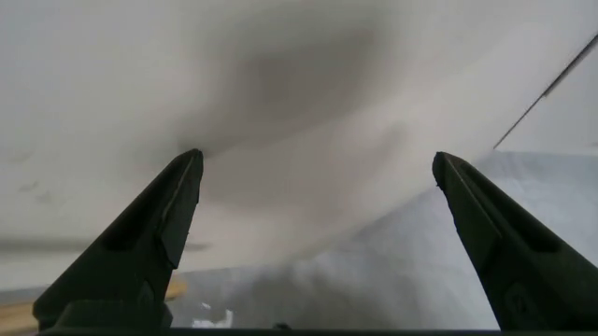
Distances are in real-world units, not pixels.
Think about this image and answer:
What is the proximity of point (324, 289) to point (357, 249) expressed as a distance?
4.51 inches

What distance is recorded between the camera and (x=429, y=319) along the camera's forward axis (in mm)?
586

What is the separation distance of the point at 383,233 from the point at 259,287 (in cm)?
32.0

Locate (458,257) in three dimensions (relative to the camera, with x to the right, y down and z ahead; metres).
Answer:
(0.313, 0.174, 0.594)

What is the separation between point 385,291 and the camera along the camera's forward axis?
2.052 ft

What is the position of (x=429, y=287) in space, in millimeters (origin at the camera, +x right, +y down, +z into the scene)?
(259, 237, 599)

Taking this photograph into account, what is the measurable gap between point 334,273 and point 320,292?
0.176 ft

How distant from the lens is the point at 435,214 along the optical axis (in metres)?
0.627

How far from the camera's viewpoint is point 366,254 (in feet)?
2.158

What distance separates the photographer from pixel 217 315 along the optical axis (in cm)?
75.3

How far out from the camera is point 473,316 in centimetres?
56.1

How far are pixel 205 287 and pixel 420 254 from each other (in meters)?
0.533

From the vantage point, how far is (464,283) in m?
0.579

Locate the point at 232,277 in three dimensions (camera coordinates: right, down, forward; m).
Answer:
(-0.165, 0.275, 0.764)

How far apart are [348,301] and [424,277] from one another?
0.164 metres

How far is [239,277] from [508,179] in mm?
635

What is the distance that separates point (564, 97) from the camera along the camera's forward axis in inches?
12.55

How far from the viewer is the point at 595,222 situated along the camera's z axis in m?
0.542
